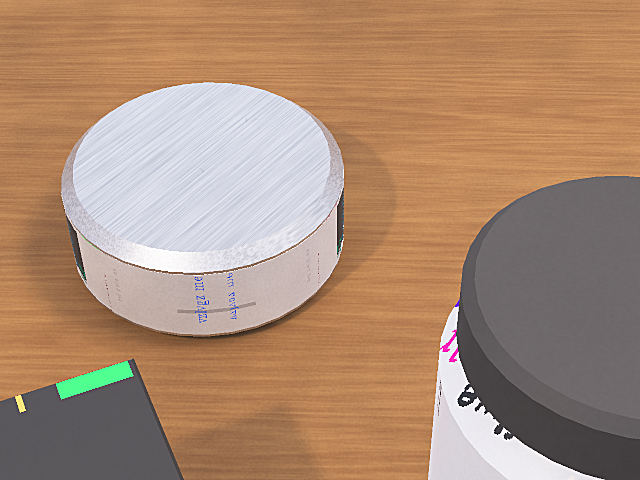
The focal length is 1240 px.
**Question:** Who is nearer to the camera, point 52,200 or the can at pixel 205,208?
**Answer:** the can at pixel 205,208

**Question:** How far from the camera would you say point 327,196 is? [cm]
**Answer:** about 36.1 cm

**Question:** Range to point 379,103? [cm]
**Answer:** about 44.5 cm

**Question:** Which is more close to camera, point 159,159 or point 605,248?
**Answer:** point 605,248

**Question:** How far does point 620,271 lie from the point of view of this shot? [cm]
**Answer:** about 19.4 cm

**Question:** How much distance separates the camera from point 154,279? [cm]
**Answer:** about 34.6 cm

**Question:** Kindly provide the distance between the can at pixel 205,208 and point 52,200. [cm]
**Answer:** about 7.8 cm

